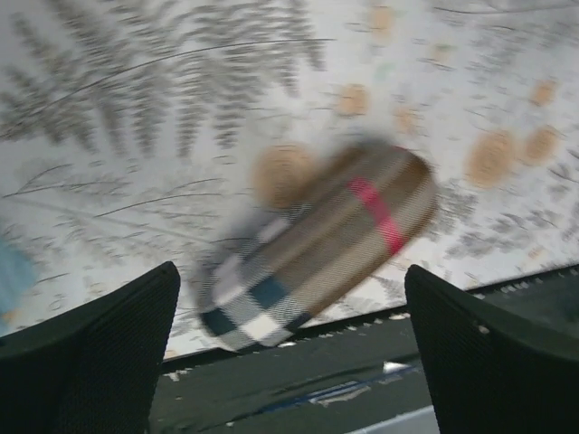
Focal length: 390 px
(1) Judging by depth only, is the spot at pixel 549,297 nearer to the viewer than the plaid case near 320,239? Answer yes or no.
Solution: no
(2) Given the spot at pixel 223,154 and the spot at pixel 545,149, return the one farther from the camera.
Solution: the spot at pixel 545,149
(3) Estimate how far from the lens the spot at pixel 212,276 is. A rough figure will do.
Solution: About 236 mm.
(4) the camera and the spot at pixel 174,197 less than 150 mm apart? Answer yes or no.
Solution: no
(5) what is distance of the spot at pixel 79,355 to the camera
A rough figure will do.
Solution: About 81 mm from the camera.
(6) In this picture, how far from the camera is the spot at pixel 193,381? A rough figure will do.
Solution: Estimated at 265 mm.
